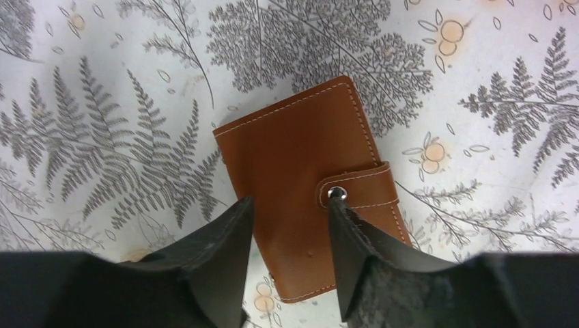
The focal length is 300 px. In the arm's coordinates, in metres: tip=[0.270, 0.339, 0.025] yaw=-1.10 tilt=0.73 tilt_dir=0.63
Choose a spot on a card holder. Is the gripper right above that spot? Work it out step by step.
Card holder: pixel (298, 147)
Going straight down, the gripper lands at: (292, 201)
Gap right in the picture: about 0.004 m
Gap up in the picture: about 0.027 m
Picture right, in the arm's axes = (cos(yaw), sin(yaw)) = (cos(-1.10), sin(-1.10)) = (0.454, -0.891)
Picture up, in the arm's axes = (-sin(yaw), cos(yaw)) = (0.891, 0.454)
Move = gap right * picture right + gap up * picture up = 0.004 * (0.454, -0.891) + 0.027 * (0.891, 0.454) = (0.026, 0.009) m
Target = tip + move = (0.270, 0.339) + (0.026, 0.009) = (0.296, 0.348) m
Length of the move = sqrt(0.026^2 + 0.009^2) = 0.028 m
Lined up (within 0.02 m)? 0.028 >= 0.02, so no
